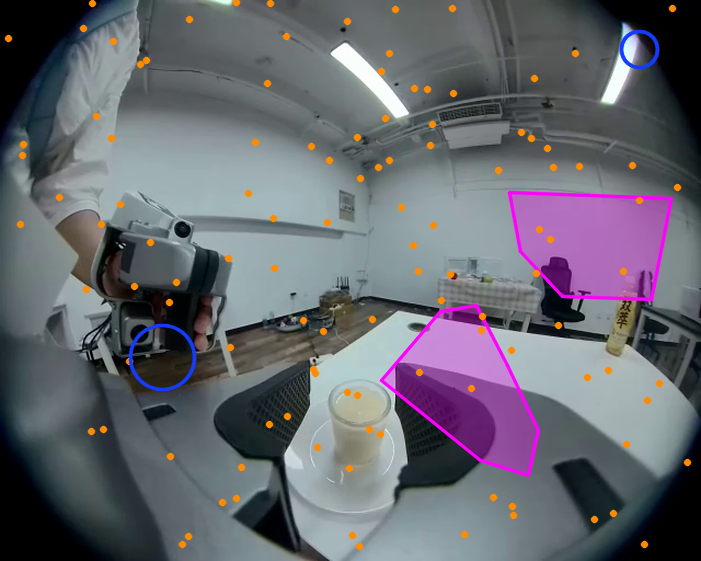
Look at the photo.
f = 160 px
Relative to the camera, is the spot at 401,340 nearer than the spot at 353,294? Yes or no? yes
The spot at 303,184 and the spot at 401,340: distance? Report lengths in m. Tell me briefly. Roughly 2.55 meters in a straight line.
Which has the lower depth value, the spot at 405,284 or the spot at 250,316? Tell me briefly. It's the spot at 250,316.
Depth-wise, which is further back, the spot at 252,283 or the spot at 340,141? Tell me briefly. It's the spot at 340,141.
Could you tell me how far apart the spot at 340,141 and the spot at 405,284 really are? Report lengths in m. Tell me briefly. Estimated: 2.87 meters.
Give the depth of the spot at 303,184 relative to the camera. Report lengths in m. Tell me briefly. Its depth is about 2.20 meters.
